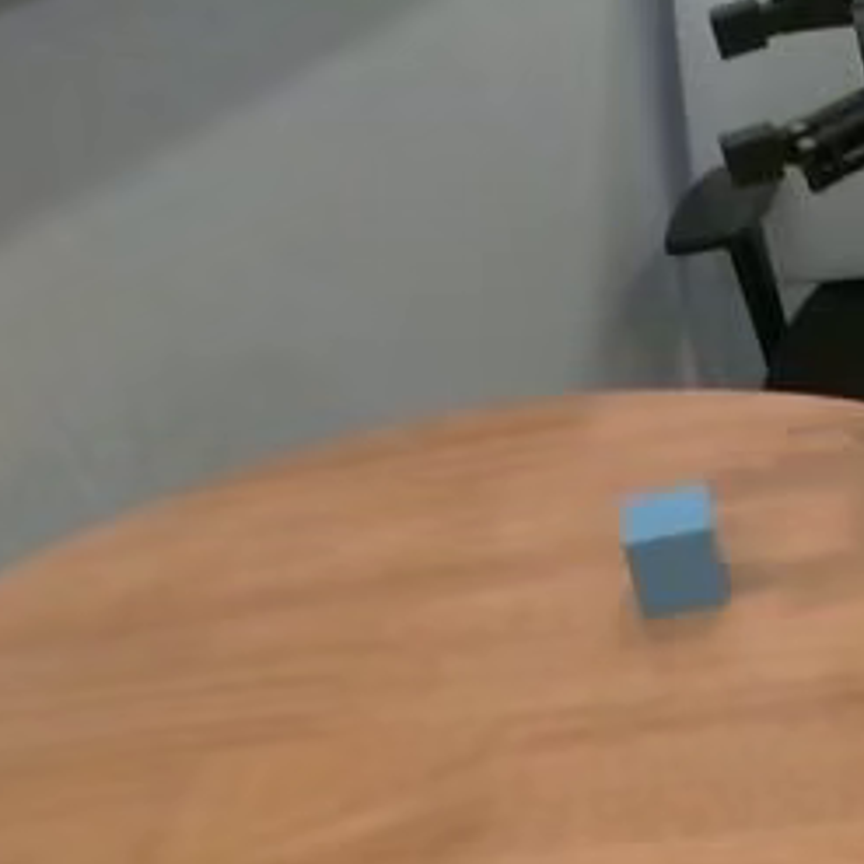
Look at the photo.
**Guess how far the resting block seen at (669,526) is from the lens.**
Approximately 44.8 cm.

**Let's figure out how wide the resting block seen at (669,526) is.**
Approximately 2.9 cm.

